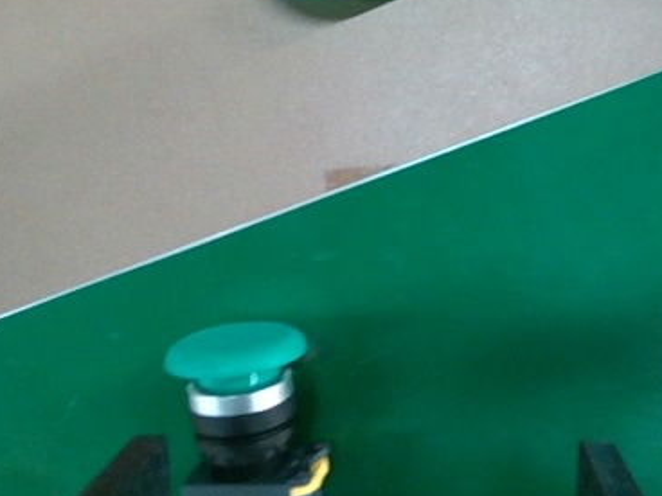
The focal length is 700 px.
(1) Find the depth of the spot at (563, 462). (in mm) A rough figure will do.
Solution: 201mm.
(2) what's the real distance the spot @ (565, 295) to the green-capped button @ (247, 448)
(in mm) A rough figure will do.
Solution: 98mm.
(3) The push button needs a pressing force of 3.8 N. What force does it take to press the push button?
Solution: It takes 3.8 N to press the push button.
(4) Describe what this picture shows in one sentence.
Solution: A push button with a rounded green cap, a silver ring and a black body is seen against a green surface, with a beige area beyond its pale edge and dark gripper tips at the bottom of the view.
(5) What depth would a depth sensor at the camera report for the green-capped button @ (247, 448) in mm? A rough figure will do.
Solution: 190mm.
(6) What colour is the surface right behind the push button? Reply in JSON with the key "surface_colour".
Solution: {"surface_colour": "green"}
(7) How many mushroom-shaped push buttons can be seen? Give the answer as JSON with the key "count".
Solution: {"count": 1}
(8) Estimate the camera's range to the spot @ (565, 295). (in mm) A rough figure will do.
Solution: 199mm.
